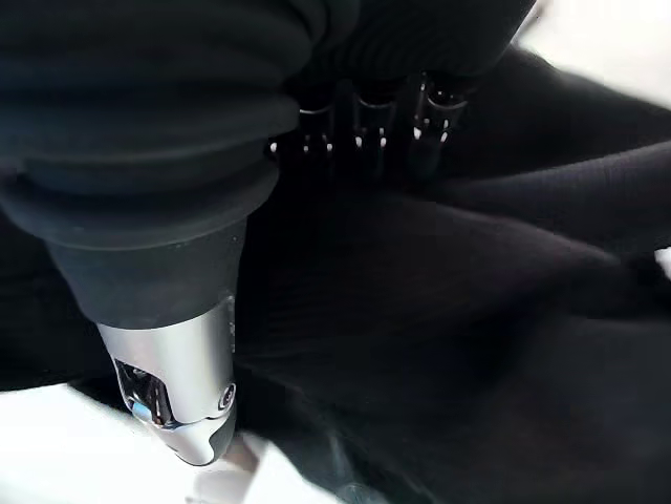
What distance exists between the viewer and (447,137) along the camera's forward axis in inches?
3.90

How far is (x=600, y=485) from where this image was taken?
0.077m

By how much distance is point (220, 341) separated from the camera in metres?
0.077

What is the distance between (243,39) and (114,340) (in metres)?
0.063

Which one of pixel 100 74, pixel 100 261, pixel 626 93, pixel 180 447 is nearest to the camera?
pixel 100 74

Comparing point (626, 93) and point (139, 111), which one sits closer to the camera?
point (139, 111)

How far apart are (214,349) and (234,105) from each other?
2.08 inches

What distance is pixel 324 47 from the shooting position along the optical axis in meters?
0.066

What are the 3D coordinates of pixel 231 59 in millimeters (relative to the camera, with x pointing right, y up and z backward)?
(-12, 27, -43)

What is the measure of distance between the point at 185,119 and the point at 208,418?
0.236ft

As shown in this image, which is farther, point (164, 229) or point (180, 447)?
point (180, 447)

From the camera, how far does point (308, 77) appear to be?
7.5 cm

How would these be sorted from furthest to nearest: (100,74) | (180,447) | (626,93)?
(626,93)
(180,447)
(100,74)

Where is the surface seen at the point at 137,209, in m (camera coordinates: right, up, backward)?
(-0.027, 0.008, -0.049)

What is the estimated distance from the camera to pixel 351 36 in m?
0.063

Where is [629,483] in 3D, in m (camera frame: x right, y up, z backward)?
(0.073, -0.052, -0.077)

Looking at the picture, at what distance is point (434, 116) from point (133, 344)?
96 millimetres

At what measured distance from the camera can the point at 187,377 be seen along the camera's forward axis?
0.075 meters

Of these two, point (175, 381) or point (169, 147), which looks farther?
point (175, 381)

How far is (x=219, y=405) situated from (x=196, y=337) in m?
0.024

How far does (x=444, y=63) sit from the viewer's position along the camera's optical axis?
74 mm

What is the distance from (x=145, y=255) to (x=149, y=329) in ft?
0.064

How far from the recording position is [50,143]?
0.040 metres
